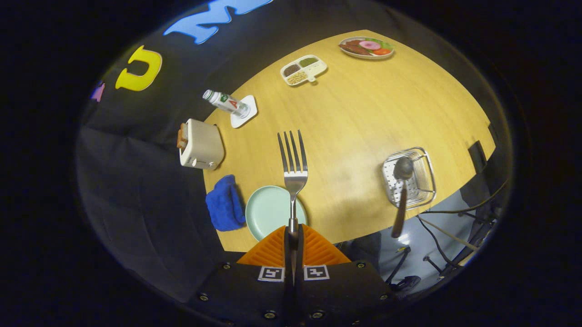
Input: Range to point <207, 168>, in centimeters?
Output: 50 centimeters.
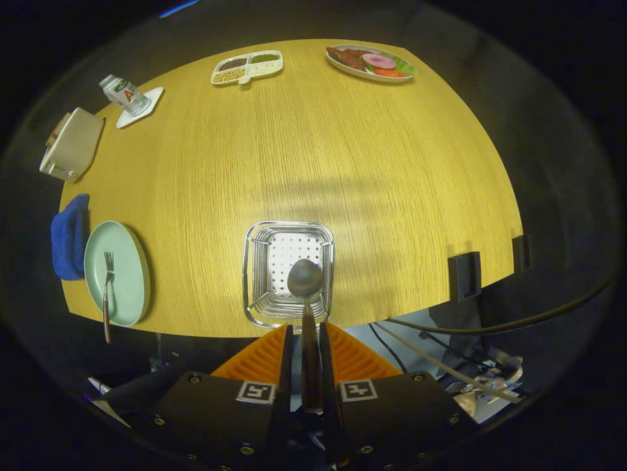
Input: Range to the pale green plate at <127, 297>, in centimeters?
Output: 25 centimeters.
